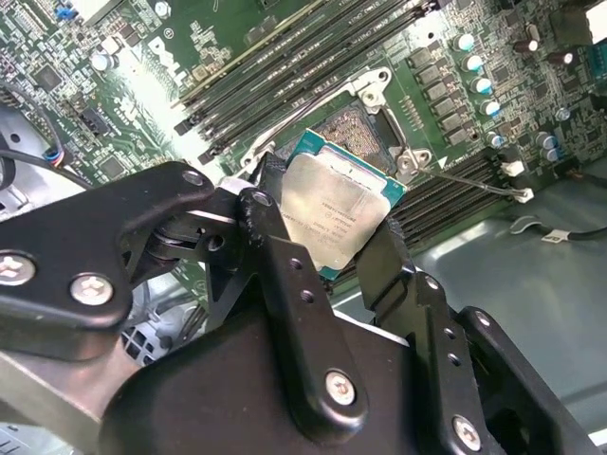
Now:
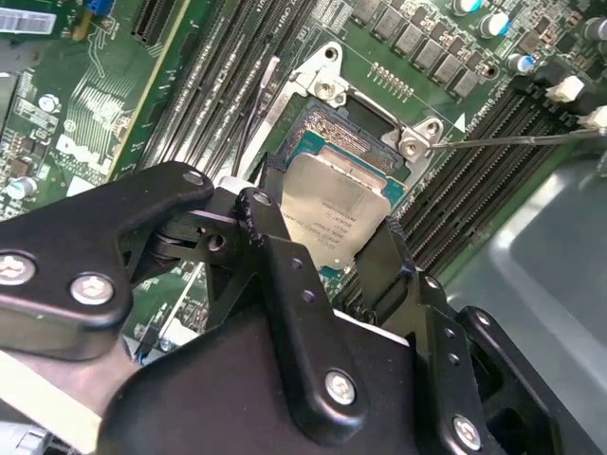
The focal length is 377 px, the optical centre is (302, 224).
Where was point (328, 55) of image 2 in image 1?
[380, 76]
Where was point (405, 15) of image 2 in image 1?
[440, 75]
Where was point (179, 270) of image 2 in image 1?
hidden
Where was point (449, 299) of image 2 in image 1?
hidden
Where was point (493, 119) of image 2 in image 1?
[463, 168]
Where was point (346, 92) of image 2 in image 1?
[381, 106]
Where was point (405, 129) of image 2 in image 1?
[407, 149]
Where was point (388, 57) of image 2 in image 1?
[417, 96]
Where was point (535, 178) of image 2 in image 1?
[471, 219]
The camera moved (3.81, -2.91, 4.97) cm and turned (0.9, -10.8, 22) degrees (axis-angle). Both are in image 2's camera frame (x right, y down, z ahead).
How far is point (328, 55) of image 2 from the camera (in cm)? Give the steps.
Match in image 1: (380, 76)
Lens distortion: small
Corrected for the turn = (380, 76) rotated by (-0.9, 10.8, -22) degrees = (391, 44)
Shift in x = 391 − 328 = 63 px
Pixels from centre = 391 − 302 = 89 px
Depth = (focal length × move right − pixels from centre × move ahead) / shift = (377 × 3.81 − 89 × 4.97) / 63 = (1436.37 − 442.33) / 63 = 994.04 / 63 = 15.8 cm
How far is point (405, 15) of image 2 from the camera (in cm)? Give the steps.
Match in image 1: (440, 75)
Lens distortion: small
Corrected for the turn = (440, 75) rotated by (-0.9, 10.8, -22) degrees = (452, 13)
Shift in x = 452 − 405 = 47 px
Pixels from centre = 452 − 302 = 150 px
Depth = (focal length × move right − pixels from centre × move ahead) / shift = (377 × 3.81 − 150 × 4.97) / 47 = (1436.37 − 745.5) / 47 = 690.87 / 47 = 14.7 cm
